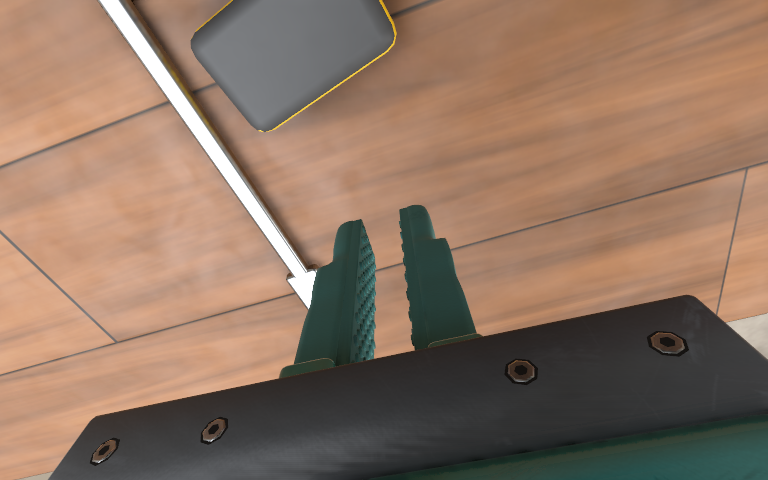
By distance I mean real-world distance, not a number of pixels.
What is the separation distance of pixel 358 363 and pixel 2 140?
0.257 metres

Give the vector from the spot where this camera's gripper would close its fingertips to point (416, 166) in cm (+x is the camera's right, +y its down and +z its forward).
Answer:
(1.8, -4.0, 6.6)

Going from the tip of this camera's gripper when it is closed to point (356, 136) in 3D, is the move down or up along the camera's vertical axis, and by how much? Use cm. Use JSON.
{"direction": "up", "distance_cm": 5.5}

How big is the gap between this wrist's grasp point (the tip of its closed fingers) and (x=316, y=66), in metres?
0.078

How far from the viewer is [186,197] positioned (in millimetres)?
226

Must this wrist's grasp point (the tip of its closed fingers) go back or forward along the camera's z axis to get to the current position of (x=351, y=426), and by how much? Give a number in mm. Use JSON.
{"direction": "back", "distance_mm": 96}

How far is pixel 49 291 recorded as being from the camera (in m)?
0.263

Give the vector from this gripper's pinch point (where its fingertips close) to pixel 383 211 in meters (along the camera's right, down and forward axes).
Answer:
(-0.001, -0.015, 0.082)

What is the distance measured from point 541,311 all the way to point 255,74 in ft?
0.806

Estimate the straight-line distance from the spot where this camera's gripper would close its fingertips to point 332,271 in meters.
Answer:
0.040

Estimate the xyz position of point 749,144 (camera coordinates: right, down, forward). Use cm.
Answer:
(20.8, -5.4, 21.5)

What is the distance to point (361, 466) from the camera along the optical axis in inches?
2.00

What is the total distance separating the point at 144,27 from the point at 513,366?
20.9 centimetres

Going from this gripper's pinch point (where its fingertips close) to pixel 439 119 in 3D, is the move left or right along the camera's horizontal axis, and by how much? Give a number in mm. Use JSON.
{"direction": "right", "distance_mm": 29}

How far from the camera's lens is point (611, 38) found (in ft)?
0.605

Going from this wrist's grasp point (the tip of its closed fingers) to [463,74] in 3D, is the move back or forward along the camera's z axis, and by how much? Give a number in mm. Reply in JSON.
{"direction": "forward", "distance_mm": 39}

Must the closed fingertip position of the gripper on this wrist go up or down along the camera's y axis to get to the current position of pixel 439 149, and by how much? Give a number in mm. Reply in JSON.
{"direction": "up", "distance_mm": 49}

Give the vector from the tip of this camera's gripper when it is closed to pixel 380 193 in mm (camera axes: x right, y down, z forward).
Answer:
(-3, -26, 75)

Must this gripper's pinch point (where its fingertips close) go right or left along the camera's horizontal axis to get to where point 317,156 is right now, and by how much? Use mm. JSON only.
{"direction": "left", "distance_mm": 39}

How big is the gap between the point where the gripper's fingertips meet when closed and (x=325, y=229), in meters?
0.096
